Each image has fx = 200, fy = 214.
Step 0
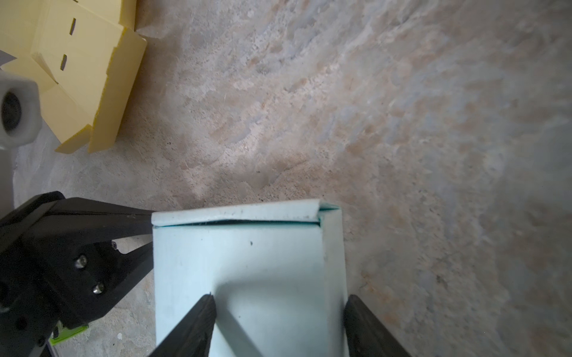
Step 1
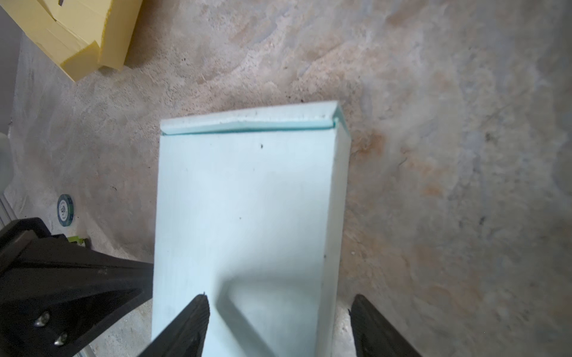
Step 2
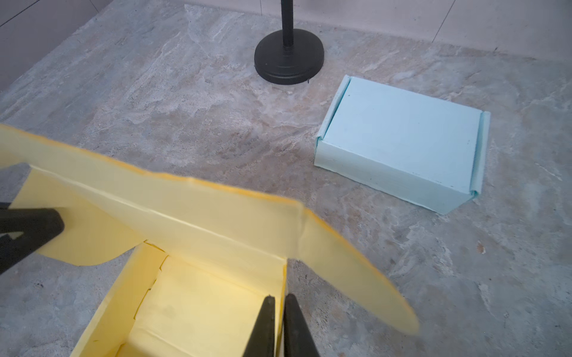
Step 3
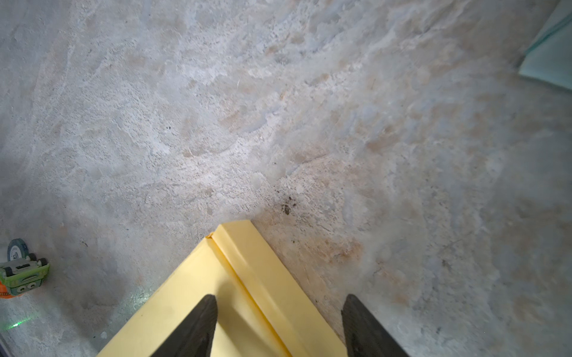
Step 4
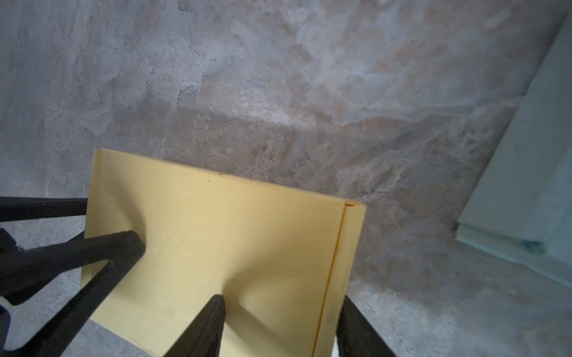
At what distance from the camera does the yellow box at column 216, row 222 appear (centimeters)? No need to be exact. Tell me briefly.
It's roughly 10 centimetres from the lens.

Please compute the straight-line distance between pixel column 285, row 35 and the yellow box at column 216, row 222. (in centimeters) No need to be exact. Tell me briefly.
Looks like 12 centimetres.

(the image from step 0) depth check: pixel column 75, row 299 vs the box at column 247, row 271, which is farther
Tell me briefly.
Pixel column 75, row 299 lies farther out.

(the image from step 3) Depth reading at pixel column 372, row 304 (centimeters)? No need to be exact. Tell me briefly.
Maybe 12 centimetres.

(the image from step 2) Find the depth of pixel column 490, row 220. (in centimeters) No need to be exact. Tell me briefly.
Roughly 21 centimetres.

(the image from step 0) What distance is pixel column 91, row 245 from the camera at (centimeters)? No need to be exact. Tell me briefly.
13 centimetres, roughly.

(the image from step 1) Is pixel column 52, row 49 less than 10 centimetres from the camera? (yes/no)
no

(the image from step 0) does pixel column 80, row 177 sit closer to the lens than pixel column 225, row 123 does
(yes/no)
no

